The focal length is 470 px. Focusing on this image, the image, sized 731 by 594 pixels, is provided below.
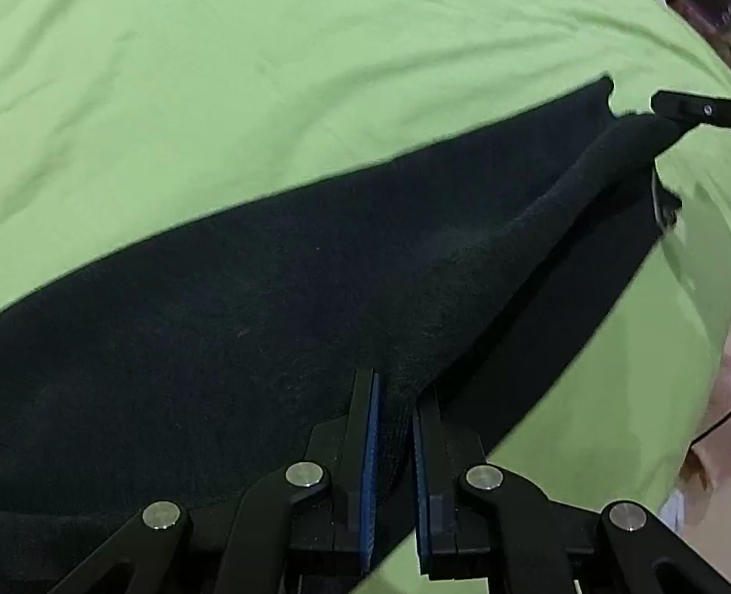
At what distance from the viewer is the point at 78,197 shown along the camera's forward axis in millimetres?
195

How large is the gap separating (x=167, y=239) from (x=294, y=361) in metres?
0.081

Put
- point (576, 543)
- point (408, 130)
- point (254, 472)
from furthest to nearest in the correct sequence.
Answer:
point (408, 130) → point (254, 472) → point (576, 543)

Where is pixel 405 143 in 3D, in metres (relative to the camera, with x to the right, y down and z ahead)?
(0.023, -0.088, 0.255)

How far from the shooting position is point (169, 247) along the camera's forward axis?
0.196 metres

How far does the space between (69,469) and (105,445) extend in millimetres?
18

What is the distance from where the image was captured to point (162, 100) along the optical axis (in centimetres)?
22.2

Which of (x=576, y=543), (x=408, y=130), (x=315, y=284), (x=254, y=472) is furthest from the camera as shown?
(x=408, y=130)

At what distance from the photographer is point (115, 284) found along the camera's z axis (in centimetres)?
18.3

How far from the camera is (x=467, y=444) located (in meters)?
0.088

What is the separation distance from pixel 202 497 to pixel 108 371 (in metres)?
0.065

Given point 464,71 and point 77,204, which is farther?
point 464,71

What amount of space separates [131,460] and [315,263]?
4.55 inches

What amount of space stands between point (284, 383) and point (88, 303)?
0.094 meters

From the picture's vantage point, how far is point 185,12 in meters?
0.241

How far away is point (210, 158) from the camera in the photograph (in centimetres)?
21.9

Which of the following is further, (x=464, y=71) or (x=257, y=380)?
(x=464, y=71)

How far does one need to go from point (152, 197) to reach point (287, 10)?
16.0 centimetres

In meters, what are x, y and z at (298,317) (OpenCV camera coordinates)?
(-0.028, 0.009, 0.196)

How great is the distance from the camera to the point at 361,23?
27.7 centimetres

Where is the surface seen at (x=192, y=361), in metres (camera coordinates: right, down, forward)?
(-0.071, 0.027, 0.181)

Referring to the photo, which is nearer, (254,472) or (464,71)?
(254,472)

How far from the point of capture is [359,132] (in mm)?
249
